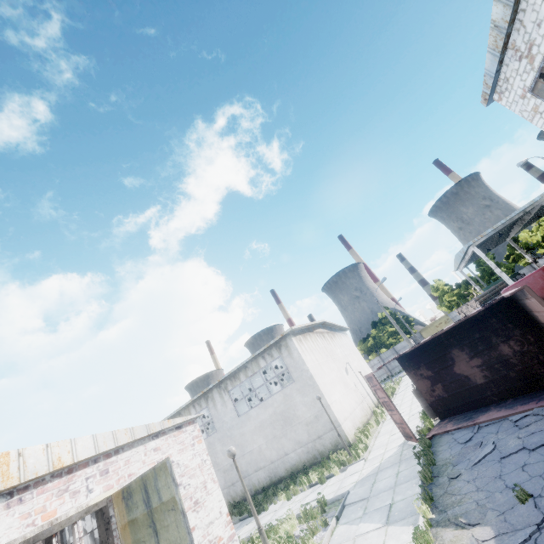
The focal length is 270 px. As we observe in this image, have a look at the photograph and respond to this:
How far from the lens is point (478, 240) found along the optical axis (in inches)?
1093

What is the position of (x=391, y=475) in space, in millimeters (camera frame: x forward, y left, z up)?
(9719, -4267, -7274)

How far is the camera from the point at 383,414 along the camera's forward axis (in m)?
18.5

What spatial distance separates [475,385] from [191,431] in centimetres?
1101

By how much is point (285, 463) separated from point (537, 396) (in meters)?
15.2

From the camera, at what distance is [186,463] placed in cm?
929

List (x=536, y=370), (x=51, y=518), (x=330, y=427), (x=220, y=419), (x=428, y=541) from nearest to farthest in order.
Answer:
1. (x=428, y=541)
2. (x=51, y=518)
3. (x=536, y=370)
4. (x=330, y=427)
5. (x=220, y=419)

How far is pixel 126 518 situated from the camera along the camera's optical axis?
266 inches

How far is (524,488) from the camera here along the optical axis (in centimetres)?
557

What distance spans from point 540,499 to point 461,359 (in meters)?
6.25

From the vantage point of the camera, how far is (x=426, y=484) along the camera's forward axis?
775 cm

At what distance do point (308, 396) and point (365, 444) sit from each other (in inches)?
192

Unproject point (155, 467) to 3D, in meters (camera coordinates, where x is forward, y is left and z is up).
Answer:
(6.41, 2.76, -4.62)

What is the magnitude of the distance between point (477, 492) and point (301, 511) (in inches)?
268

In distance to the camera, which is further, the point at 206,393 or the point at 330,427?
the point at 206,393

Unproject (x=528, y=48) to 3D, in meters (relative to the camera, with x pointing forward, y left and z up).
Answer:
(10.70, -10.08, 8.81)

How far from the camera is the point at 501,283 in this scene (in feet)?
97.6

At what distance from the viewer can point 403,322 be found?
49.6 metres

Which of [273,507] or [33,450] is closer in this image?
[33,450]

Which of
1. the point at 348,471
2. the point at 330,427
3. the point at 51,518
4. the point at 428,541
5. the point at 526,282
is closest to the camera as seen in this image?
the point at 428,541

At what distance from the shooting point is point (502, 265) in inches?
1994

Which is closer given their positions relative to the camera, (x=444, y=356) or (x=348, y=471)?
(x=444, y=356)

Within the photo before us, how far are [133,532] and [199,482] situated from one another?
9.66ft
